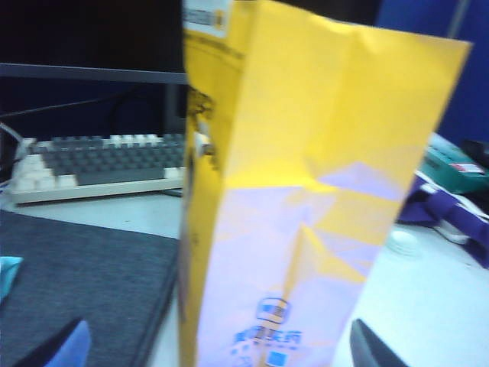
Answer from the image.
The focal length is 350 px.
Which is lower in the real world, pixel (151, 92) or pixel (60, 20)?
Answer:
Pixel (151, 92)
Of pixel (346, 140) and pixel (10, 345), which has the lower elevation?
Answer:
Pixel (10, 345)
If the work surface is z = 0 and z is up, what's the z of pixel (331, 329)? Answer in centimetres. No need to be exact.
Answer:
9 cm
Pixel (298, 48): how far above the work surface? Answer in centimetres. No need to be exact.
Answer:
25 cm
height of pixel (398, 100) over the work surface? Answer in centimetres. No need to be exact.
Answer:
24 cm
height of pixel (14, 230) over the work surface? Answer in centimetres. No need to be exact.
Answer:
0 cm
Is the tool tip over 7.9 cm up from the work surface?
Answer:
Yes
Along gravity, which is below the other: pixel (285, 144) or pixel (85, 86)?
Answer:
Pixel (85, 86)
